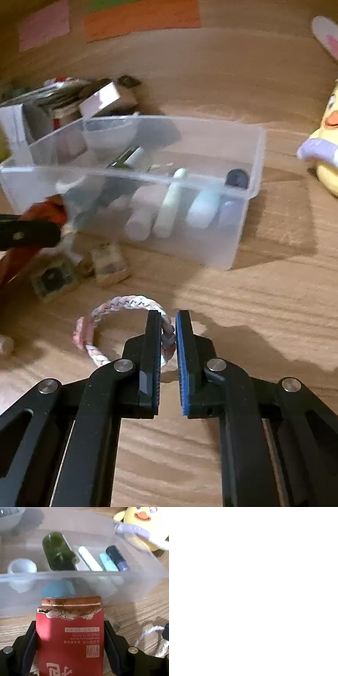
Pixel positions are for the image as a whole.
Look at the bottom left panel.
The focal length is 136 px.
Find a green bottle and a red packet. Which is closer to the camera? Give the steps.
Green bottle: at (59, 552), depth ≈ 17.8 cm
Red packet: at (71, 659), depth ≈ 9.6 cm
Comparison: 9.6 < 17.8
Closer: red packet
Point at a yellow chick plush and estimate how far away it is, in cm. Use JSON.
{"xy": [148, 520], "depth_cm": 27.4}
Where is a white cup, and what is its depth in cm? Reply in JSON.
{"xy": [22, 567], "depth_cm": 16.8}
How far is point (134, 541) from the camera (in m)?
0.23
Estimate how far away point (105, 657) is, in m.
0.14
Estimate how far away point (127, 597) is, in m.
0.19
